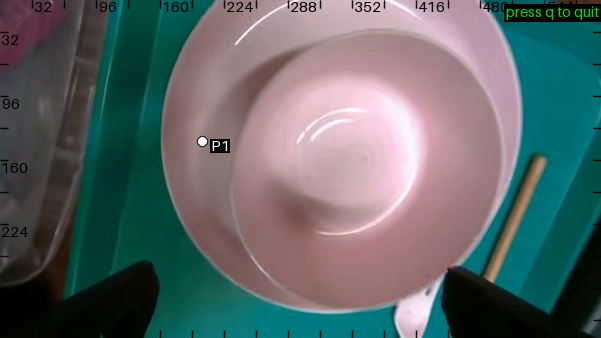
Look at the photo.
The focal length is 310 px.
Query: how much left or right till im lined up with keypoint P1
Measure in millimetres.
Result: left 49 millimetres
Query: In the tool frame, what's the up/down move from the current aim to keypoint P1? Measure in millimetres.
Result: up 17 millimetres
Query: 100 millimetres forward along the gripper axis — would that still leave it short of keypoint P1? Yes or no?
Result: no
